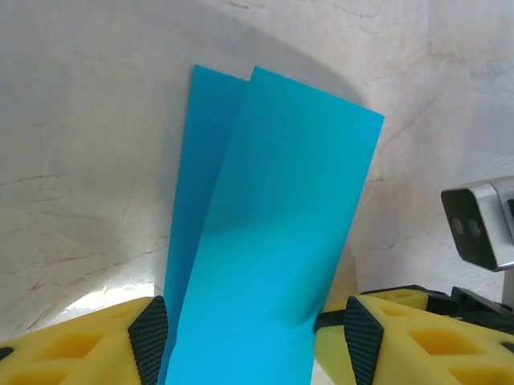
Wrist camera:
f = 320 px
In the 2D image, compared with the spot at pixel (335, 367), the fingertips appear higher.
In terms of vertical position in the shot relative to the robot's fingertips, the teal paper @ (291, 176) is further up.
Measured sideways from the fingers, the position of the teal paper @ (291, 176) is 1.6 centimeters to the right.
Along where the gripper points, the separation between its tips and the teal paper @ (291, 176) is 5.8 centimeters.
